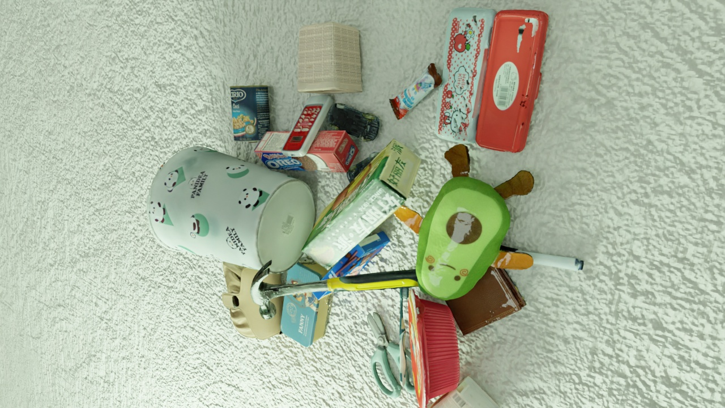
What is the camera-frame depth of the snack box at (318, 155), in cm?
97.4
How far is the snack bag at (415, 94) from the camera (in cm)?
84.9
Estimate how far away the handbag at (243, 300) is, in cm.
112.0
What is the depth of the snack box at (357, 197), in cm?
87.7
